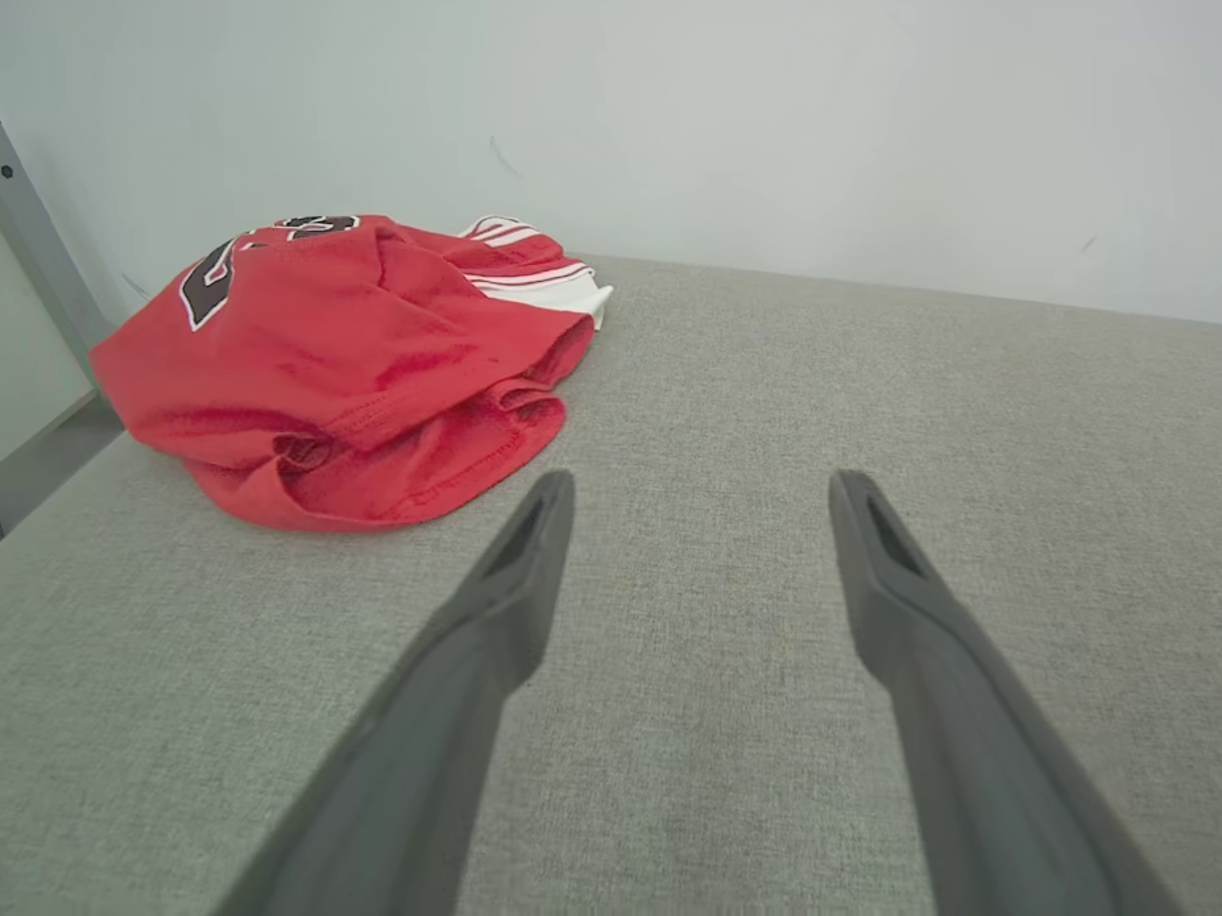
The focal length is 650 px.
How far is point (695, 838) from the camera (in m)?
0.179
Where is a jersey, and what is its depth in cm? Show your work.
Location: (353, 364)
Edge pixels: (94, 373), (570, 373)
Size in pixels = 570 - 94 = 476 px
True size ≈ 20.5 cm
Depth = focal length · true size / size in pixels = 650 · 20.5 / 476 = 28.0 cm
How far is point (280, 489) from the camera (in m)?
0.234
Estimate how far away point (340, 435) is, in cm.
25.8
